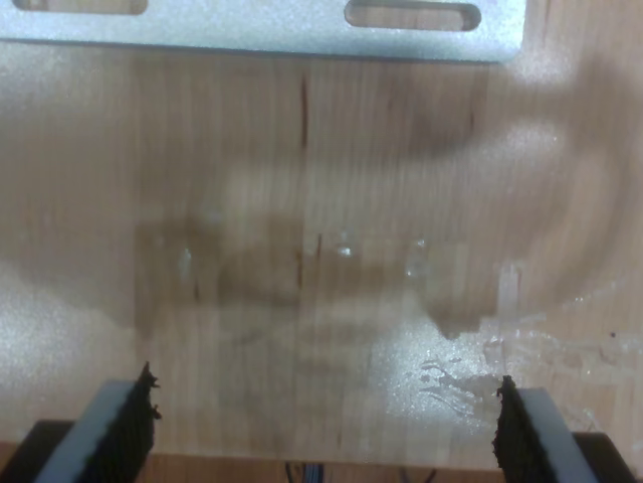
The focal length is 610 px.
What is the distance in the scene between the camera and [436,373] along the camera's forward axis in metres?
0.182

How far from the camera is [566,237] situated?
0.557 feet

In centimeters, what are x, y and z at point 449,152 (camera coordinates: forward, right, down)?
(16.4, 3.2, -2.3)

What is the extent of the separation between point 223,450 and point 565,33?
5.99 inches

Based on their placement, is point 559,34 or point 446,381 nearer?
point 559,34

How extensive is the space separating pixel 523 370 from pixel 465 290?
1.22 inches

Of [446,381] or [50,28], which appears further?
[446,381]

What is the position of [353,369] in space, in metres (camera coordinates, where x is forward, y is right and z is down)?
(0.182, 0.007, 0.039)

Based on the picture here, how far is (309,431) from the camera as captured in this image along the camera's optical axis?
18.7 centimetres

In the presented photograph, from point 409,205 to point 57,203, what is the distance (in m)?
0.096

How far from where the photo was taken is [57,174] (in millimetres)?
166

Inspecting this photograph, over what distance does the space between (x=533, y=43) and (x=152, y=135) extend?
101 millimetres

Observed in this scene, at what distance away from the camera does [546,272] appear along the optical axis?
17.3 centimetres

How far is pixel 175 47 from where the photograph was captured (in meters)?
0.155

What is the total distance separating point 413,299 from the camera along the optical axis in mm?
176

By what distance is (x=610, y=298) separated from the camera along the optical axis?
17.6 centimetres

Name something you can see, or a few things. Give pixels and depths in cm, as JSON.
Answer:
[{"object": "metal bracket", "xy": [261, 24], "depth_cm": 15.2}]
